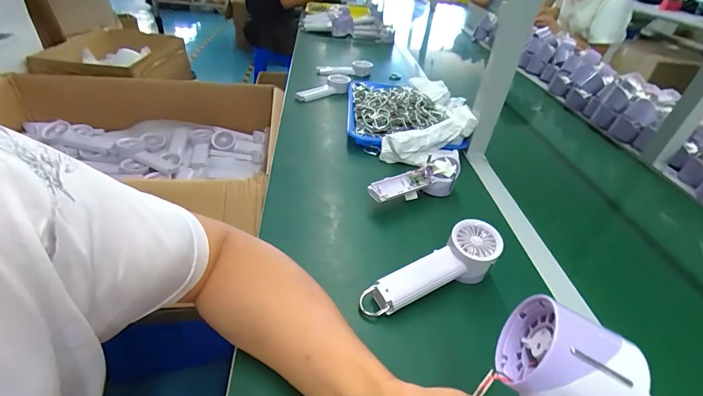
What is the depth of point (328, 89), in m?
0.92
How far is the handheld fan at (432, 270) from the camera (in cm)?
43.7
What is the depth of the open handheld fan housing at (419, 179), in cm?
59.6
